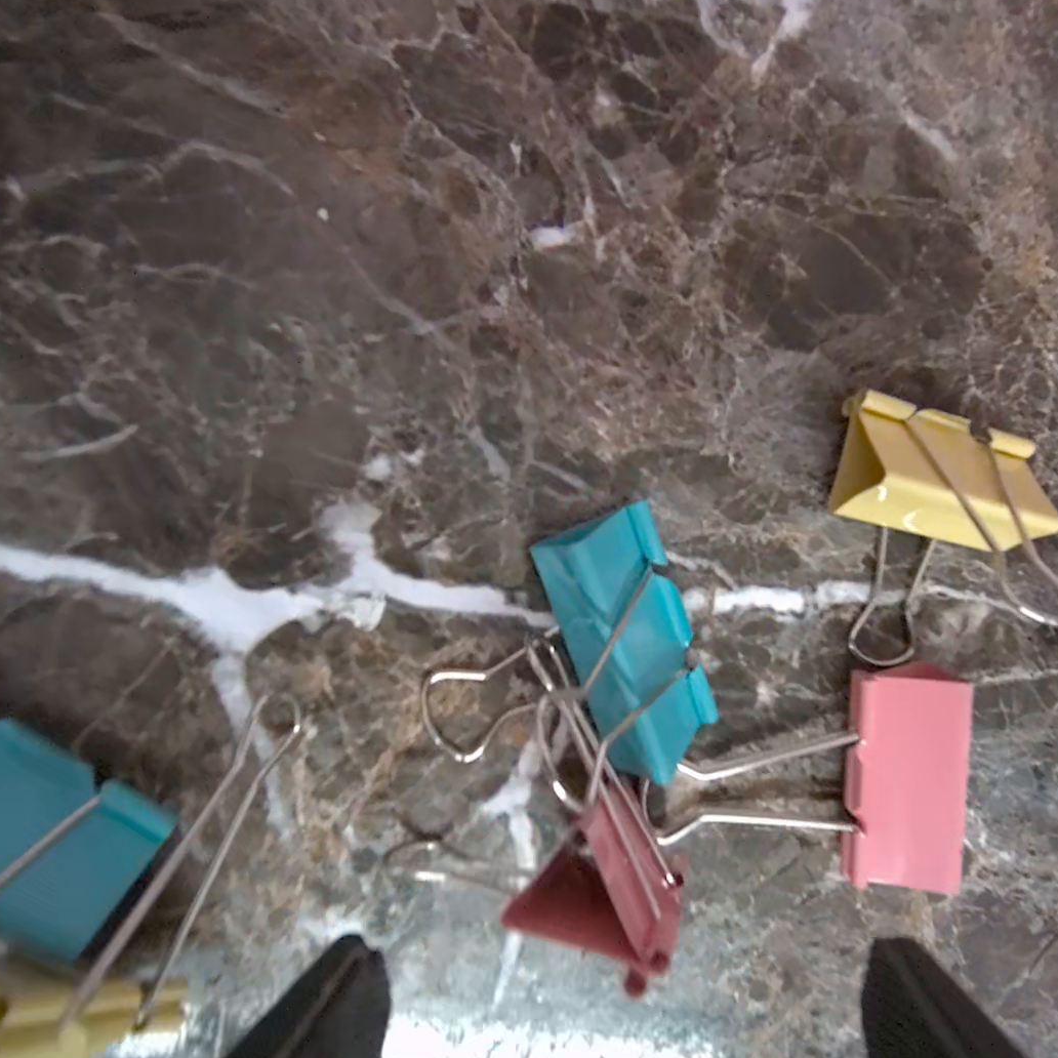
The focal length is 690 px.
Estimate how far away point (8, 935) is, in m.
0.113
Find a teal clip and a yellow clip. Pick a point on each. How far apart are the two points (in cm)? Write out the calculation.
Teal clip: at (602, 565), depth ≈ 14.0 cm
Yellow clip: at (889, 488), depth ≈ 14.8 cm
Difference across the image ≈ 6.3 cm
Depth difference = 14.8 - 14.0 = 0.8 cm
Total distance = √(difference across the image² + depth difference²) = √(6.3² + 0.8²) = 6.4 cm
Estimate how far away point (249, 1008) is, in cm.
14.4
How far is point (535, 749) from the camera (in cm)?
15.4
